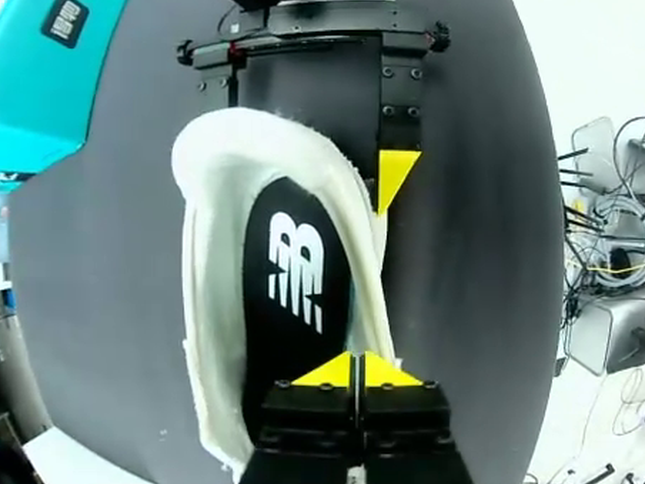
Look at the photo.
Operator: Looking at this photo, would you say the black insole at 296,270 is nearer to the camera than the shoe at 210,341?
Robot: no
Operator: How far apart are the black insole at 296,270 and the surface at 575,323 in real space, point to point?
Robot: 98.9 centimeters
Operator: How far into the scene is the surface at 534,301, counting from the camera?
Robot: 16.7 centimeters
